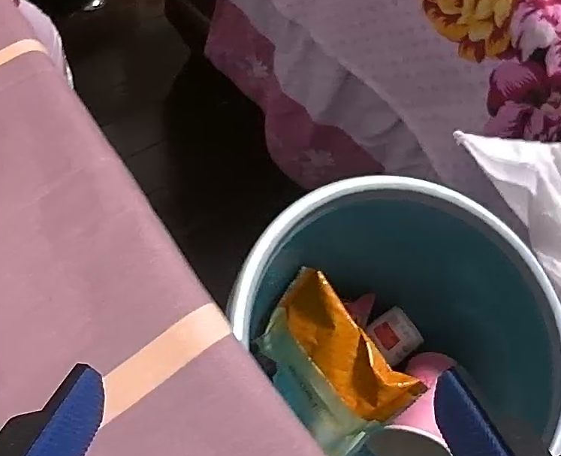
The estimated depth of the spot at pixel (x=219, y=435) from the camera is 15.6 cm.
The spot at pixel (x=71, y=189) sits 19.5 cm from the camera.
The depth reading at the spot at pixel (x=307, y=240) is 31.4 cm.
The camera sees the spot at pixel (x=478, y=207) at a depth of 31.0 cm.
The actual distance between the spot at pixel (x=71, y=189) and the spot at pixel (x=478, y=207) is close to 26.3 cm.
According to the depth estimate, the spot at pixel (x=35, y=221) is 18.3 cm from the camera.
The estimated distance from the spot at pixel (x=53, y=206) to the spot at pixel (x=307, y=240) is 17.4 cm.
